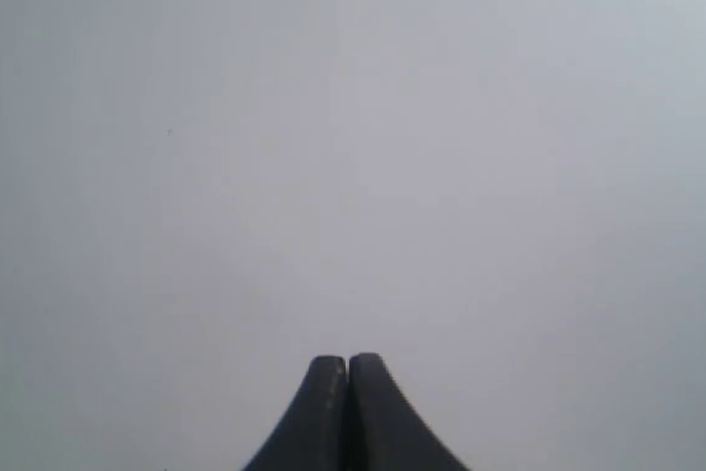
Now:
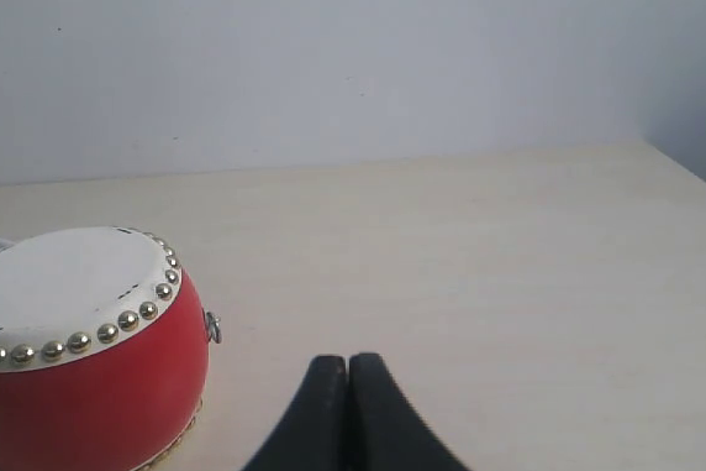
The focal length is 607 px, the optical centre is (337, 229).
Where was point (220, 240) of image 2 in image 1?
out of view
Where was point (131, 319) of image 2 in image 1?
out of view
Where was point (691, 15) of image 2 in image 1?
out of view
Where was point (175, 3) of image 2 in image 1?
hidden
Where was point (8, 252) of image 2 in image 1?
out of view
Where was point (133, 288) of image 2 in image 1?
out of view
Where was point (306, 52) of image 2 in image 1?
out of view
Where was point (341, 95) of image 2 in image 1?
out of view
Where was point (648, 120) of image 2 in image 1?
out of view
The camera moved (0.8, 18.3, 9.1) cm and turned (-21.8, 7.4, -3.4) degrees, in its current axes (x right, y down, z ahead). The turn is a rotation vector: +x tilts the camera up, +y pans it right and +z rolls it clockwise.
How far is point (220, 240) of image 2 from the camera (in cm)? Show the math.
In image 1: out of view, so can't triangulate
Estimated depth: about 56.0 cm
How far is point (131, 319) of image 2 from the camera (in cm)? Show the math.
In image 1: out of view, so can't triangulate
Estimated depth: about 30.0 cm
